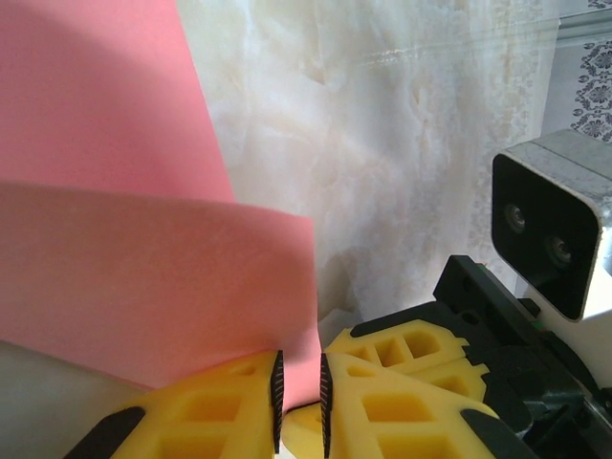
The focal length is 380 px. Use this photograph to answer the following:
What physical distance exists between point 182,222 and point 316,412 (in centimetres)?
7.4

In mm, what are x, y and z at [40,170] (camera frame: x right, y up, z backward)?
(-45, 11, -65)

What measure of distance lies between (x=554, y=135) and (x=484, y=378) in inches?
2.98

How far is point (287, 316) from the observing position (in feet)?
0.32

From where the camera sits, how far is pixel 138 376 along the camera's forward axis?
8.3 centimetres

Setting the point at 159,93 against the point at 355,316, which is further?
the point at 355,316

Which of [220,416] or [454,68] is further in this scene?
[454,68]

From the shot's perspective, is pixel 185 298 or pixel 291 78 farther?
pixel 291 78

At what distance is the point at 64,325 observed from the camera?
7.1 centimetres

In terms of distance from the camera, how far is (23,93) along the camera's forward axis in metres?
0.06

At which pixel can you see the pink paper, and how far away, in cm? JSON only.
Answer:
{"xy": [143, 287], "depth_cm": 8.0}

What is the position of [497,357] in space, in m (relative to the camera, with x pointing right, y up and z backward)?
(0.063, -0.040, -0.119)

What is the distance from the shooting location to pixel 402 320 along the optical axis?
139 millimetres

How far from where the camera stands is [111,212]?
74mm

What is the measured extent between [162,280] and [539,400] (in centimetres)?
10.8

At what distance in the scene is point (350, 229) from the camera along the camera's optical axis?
15.4 cm

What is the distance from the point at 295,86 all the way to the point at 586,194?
8.3cm

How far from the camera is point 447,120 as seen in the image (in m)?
0.23
